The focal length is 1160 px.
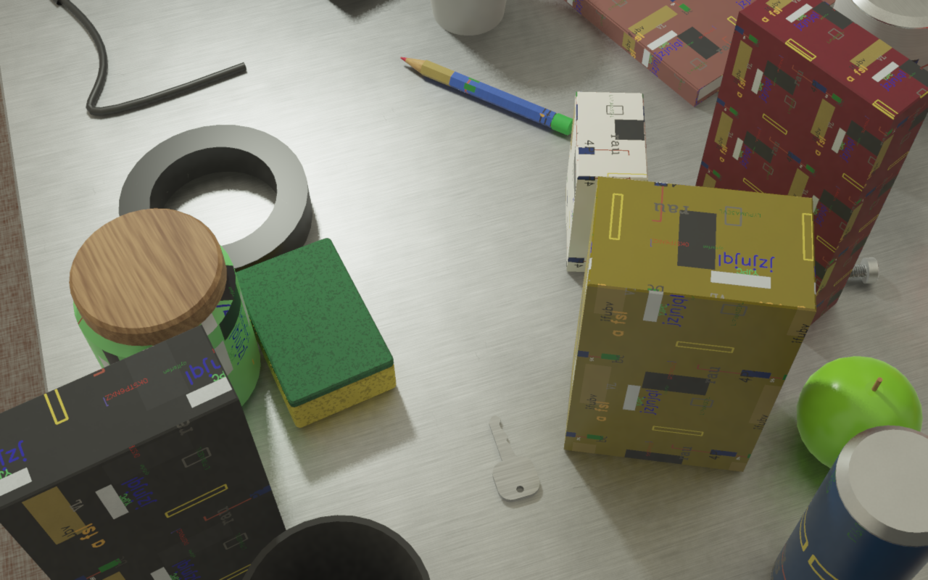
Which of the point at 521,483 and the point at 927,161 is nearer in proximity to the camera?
the point at 521,483

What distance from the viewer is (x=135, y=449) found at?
0.44 m

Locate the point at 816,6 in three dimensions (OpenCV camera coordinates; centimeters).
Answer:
(16.6, -13.4, 54.6)

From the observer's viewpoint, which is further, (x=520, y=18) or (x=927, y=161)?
(x=520, y=18)

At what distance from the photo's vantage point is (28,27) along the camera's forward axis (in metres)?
0.81

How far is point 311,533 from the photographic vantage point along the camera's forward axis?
0.51m

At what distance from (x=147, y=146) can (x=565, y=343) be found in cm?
30.1

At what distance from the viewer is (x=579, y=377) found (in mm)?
555

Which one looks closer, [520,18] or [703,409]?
[703,409]

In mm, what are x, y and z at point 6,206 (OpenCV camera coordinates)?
(-690, -126, 1746)

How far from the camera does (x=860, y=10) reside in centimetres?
64.1

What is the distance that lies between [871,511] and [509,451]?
211mm

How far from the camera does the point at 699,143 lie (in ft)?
2.43

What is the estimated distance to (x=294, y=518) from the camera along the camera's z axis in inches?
23.73

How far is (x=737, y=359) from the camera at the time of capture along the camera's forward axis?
0.52 metres

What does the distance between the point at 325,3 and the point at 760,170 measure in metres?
0.36

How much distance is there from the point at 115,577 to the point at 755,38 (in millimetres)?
383
